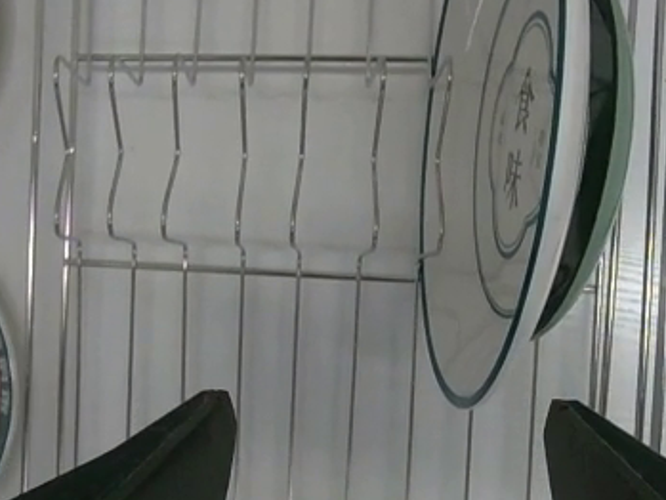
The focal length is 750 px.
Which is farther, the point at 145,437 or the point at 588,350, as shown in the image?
the point at 588,350

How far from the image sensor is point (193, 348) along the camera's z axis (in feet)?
1.375

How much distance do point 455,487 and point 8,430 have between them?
25.5 centimetres

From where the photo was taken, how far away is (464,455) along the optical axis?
1.257ft

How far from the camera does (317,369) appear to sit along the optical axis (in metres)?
0.403

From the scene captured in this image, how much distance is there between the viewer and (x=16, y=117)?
44.8 cm

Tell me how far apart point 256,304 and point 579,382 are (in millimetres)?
176

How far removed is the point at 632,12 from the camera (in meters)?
0.372

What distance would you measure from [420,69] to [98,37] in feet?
0.598

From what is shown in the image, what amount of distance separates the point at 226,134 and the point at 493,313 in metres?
0.219

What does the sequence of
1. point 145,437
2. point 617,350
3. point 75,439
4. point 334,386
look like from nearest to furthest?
point 145,437 < point 617,350 < point 334,386 < point 75,439

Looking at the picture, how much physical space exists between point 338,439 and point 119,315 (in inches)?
5.58

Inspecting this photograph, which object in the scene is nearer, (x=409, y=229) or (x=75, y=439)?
(x=409, y=229)

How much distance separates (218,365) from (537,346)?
0.172 metres

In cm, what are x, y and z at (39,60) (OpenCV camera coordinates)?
(-16.1, -10.4, 43.6)

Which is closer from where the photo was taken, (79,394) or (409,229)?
(409,229)

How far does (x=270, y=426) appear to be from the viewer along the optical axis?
0.407 m

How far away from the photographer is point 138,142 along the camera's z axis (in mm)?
431

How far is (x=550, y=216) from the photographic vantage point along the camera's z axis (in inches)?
7.57

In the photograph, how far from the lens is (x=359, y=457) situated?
15.58 inches

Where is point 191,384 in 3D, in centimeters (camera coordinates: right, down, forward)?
(-7.7, 7.5, 41.9)

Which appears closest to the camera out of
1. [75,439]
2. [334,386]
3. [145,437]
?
[145,437]

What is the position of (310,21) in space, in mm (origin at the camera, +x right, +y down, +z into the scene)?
(-11, -119, 405)
